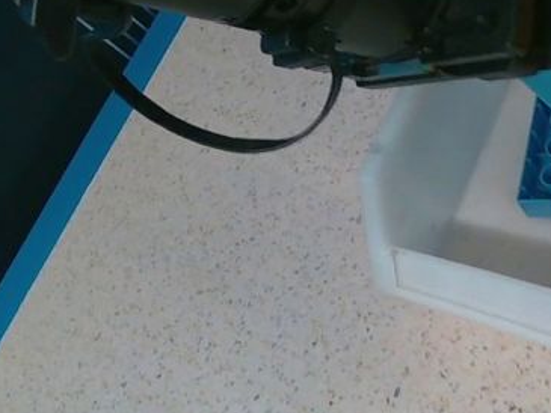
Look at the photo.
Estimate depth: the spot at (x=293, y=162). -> Around 43.0 centimeters.
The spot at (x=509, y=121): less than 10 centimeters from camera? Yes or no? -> no
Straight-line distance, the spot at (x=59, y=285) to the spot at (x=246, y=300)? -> roughly 22.5 centimeters
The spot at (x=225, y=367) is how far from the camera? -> Roughly 38.2 centimeters.
